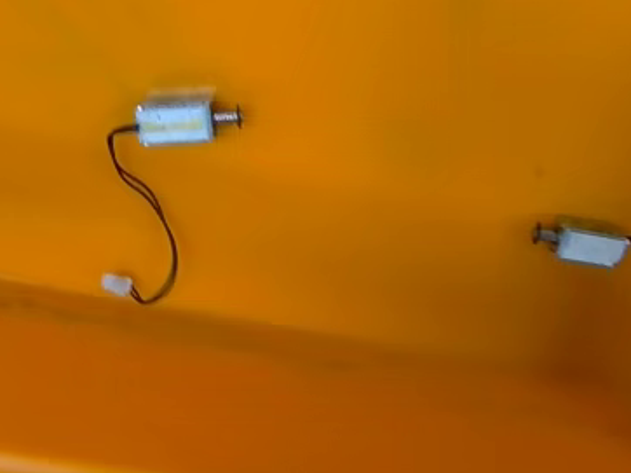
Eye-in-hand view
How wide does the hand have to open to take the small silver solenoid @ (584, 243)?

roughly 1.3cm

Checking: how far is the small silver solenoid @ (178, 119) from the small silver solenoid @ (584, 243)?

roughly 12.7cm

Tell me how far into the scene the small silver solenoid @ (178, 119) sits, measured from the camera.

roughly 19.1cm

